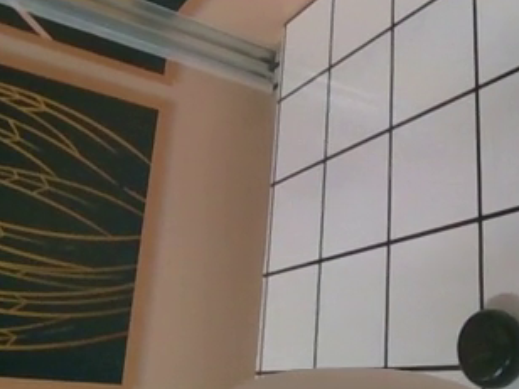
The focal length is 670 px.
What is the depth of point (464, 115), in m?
0.499
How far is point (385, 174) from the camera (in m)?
0.564
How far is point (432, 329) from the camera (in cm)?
47.9
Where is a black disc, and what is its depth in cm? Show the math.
Position in the image: (492, 344)
Endpoints: (492, 310), (492, 388)
Size in pixels = 388 - 310 = 78 px
Actual size ≈ 4.7 cm
Distance from the camera = focal length · actual size / size in pixels = 670 · 4.7 / 78 = 40.4 cm
